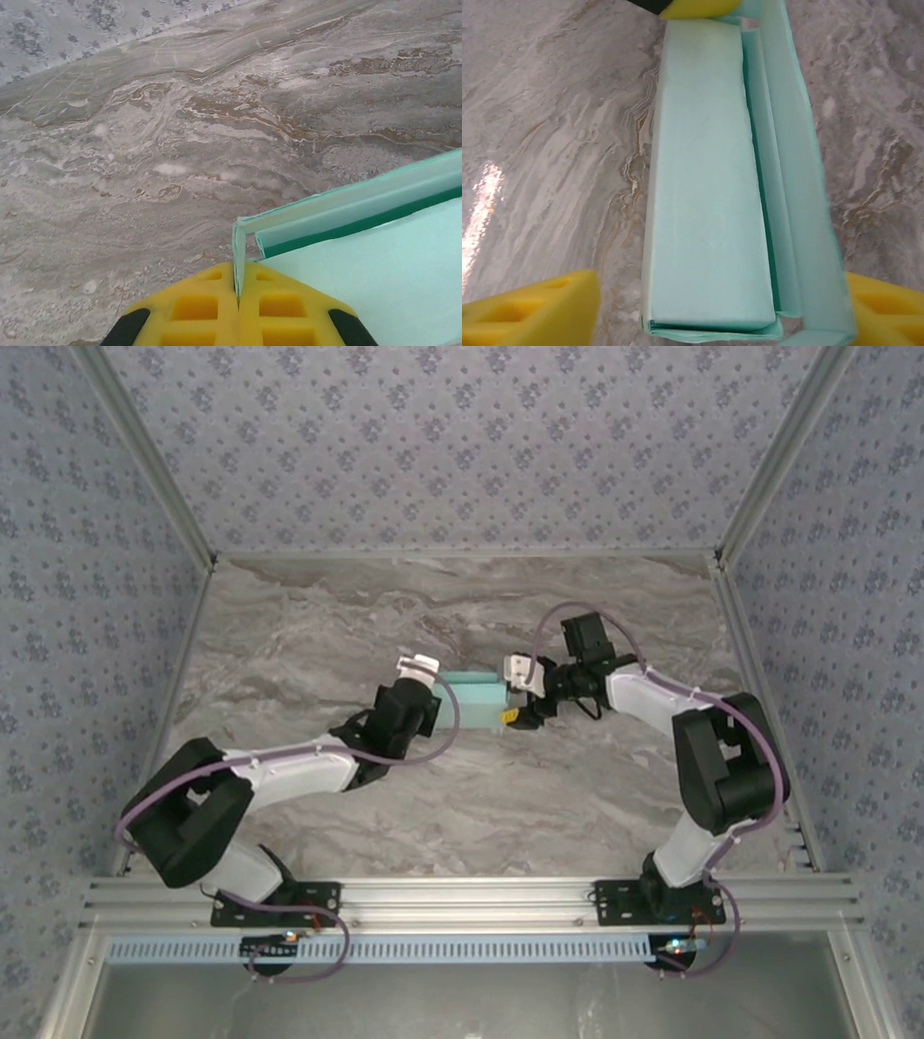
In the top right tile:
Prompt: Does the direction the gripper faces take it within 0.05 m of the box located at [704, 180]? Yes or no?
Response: Yes.

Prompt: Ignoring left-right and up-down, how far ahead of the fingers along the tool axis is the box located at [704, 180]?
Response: Roughly 27 mm.

